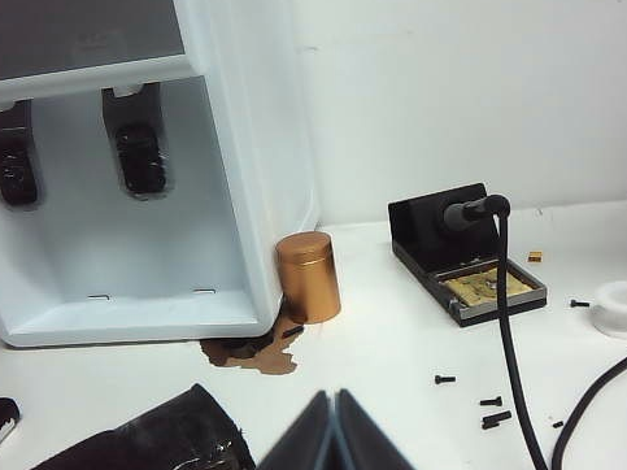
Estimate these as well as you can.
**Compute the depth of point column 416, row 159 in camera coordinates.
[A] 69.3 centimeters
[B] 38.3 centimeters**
A

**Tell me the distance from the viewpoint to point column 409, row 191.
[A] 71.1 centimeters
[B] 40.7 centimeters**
A

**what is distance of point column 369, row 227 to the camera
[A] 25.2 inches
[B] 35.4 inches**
A

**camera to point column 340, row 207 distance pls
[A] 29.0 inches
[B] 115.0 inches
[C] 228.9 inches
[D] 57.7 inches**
A

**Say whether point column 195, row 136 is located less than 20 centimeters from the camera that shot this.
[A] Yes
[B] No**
B

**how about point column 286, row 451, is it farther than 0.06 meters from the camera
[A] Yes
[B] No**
A

